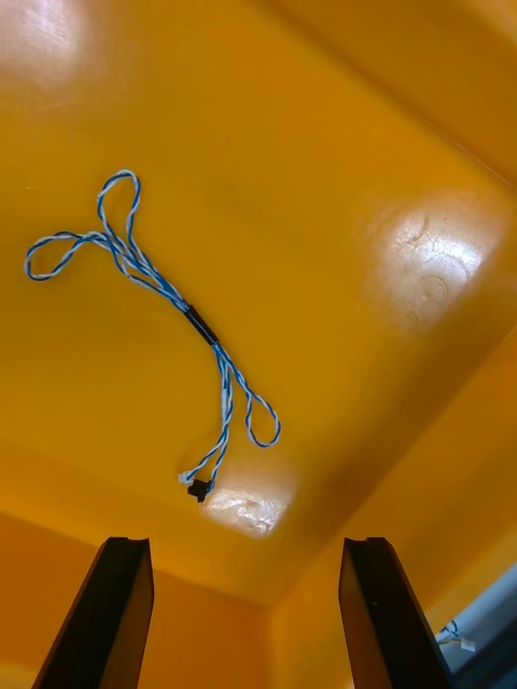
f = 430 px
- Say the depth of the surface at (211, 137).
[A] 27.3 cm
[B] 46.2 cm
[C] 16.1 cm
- [C]
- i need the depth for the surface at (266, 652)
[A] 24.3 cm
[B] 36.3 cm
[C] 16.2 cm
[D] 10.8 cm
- [A]
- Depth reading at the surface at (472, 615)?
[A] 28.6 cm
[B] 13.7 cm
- [A]
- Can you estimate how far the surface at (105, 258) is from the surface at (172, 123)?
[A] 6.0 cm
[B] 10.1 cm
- [A]
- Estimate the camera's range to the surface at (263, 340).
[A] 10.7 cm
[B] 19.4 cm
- [B]
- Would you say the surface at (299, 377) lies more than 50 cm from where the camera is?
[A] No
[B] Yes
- [A]
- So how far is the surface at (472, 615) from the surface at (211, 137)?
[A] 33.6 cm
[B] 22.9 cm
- [A]
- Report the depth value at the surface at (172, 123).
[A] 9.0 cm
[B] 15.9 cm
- [B]
